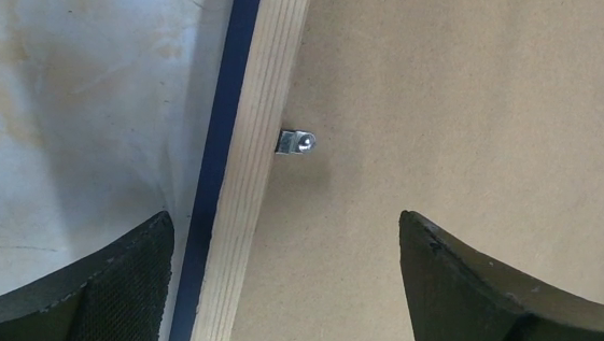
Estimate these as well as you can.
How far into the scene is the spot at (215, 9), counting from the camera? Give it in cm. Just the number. 13.5
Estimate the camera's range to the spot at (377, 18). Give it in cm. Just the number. 16.0
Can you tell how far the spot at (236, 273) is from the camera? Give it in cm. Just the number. 15.9
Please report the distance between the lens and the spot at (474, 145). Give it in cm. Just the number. 21.0
